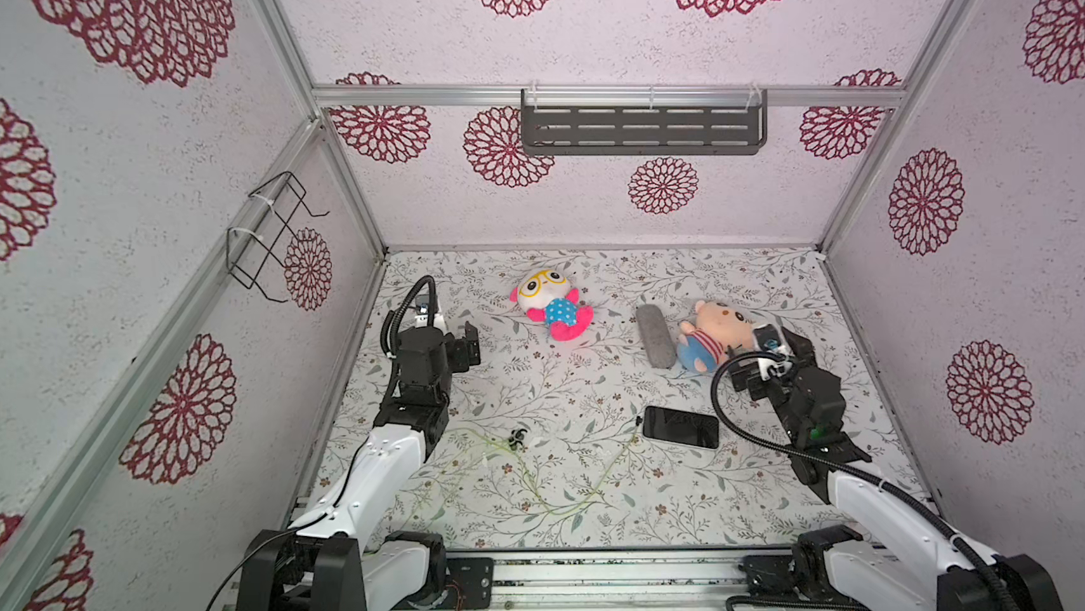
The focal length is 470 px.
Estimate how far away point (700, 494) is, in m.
0.847
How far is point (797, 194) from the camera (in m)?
1.164
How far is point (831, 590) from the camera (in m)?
0.641
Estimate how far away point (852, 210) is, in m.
1.160
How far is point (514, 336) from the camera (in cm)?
106.7
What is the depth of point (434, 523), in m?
0.815
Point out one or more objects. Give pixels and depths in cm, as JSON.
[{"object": "green wired earphones", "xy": [516, 441], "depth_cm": 89.8}]
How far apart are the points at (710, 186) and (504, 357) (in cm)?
64.0
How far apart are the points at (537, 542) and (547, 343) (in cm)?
40.0
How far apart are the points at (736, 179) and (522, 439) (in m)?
0.773
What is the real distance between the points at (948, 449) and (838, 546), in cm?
39.9
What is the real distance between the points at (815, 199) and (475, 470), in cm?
100.4
